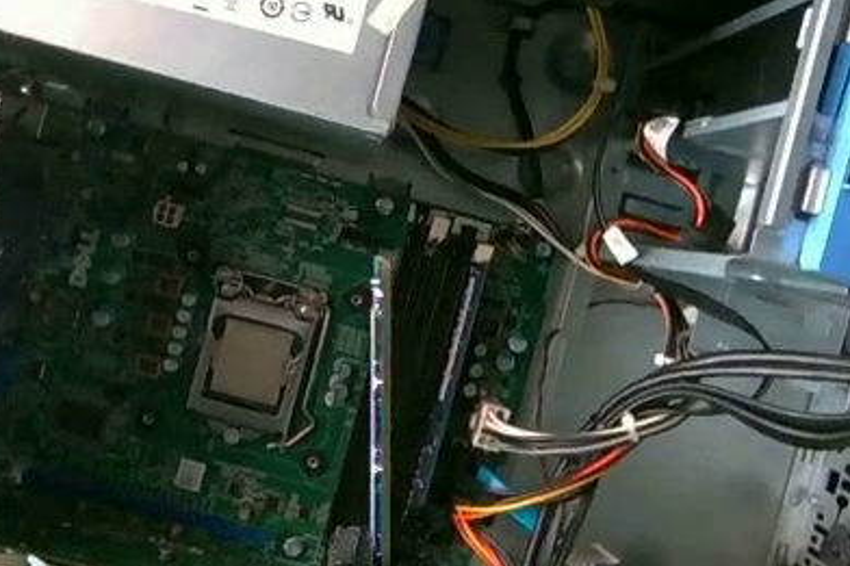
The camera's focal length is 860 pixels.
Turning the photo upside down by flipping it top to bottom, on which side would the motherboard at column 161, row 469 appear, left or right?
left
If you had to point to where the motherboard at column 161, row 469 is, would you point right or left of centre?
left
